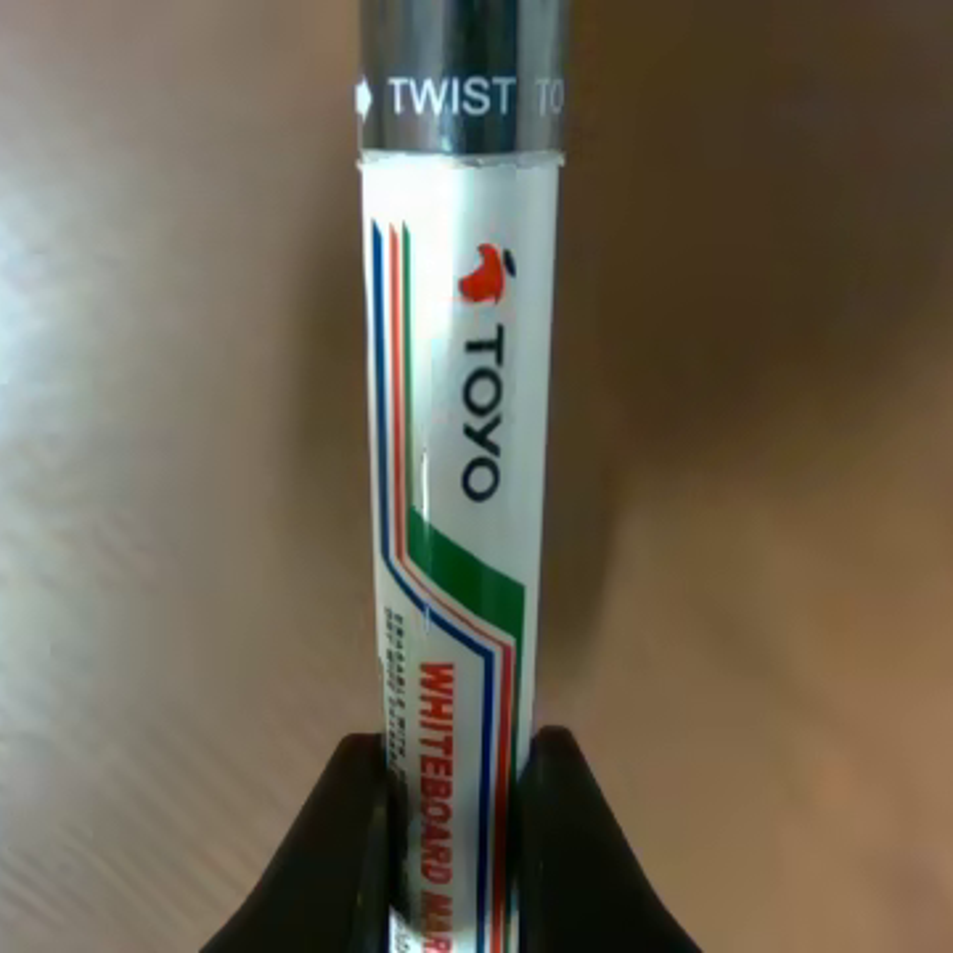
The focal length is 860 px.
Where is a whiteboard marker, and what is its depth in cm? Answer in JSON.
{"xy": [451, 453], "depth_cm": 6.8}
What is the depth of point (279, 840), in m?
0.134
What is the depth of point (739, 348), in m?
0.113
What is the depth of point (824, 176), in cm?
10.5
